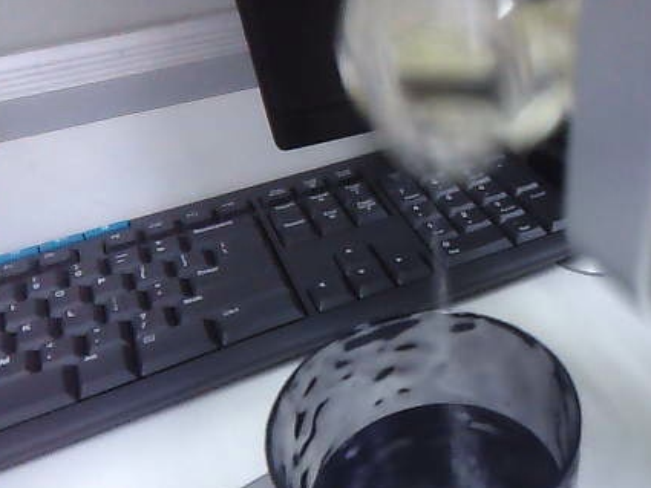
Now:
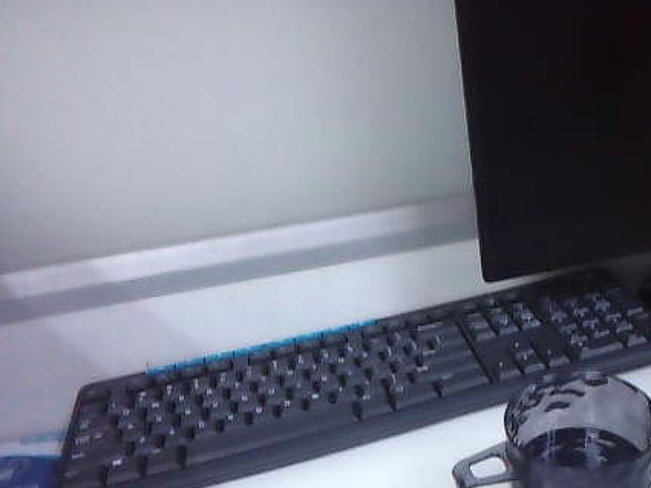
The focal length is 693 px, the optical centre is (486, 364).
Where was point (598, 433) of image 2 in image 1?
[470, 413]
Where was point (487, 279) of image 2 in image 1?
[284, 146]
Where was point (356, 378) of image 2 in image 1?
[80, 323]
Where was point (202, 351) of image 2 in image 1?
out of view
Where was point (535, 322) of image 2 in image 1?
[378, 212]
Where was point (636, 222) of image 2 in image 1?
hidden
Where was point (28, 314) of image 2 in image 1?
out of view
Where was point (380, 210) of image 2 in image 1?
[101, 36]
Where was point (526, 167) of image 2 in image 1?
out of view
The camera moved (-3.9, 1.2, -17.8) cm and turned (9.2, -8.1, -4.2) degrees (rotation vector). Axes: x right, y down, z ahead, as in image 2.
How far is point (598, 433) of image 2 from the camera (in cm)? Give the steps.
Match in image 1: (470, 413)
Lens distortion: small
With the camera's turn undone = (470, 413) rotated by (-9.2, 8.1, 4.2) degrees = (561, 530)
Parallax in y = 530 - 433 = 97 px
Pixels from centre = 530 - 364 = 166 px
Depth = (focal length · move down - pixels from centre · move ahead) / parallax = (693 · 1.2 - 166 · (-17.8)) / 97 = (831.6 - (-2954.8)) / 97 = 3786.4 / 97 = 39.0 cm
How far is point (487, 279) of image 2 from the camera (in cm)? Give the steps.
Match in image 1: (284, 146)
Lens distortion: small
With the camera's turn undone = (284, 146) rotated by (-9.2, 8.1, 4.2) degrees = (404, 258)
Parallax in x = 404 - 487 = -83 px
Pixels from centre = 404 - 486 = -82 px
Depth = (focal length · move right - pixels from centre · move ahead) / parallax = (693 · (-3.9) - (-82) · (-17.8)) / (-83) = (-2702.7 - 1459.6) / (-83) = -4162.3 / (-83) = 50.1 cm
